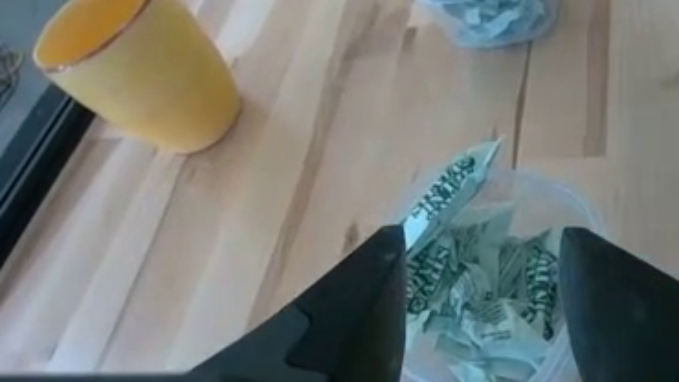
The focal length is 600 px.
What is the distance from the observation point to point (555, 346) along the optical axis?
0.648 feet

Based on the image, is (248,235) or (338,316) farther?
(248,235)

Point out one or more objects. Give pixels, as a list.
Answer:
- clear tub (553, 210)

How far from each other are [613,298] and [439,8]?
0.262m

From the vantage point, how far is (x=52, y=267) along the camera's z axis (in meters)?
0.427

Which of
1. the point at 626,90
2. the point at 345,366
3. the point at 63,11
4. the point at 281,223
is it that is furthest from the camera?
the point at 63,11

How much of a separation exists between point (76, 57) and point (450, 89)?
0.205 metres

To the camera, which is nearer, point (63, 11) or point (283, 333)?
point (283, 333)

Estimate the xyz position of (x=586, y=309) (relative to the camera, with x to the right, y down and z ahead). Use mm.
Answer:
(38, 18, 88)

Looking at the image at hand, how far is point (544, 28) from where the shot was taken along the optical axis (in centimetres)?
31.9

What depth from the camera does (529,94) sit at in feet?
1.004

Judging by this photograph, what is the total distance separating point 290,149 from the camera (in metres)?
0.375

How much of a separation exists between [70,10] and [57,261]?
6.44 inches

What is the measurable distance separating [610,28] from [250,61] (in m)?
0.258

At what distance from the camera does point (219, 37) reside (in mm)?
489

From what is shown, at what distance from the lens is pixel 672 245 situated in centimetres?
22.9

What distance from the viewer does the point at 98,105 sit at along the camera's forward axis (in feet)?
1.203

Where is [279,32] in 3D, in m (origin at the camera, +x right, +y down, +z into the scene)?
(-0.044, -0.120, 0.451)
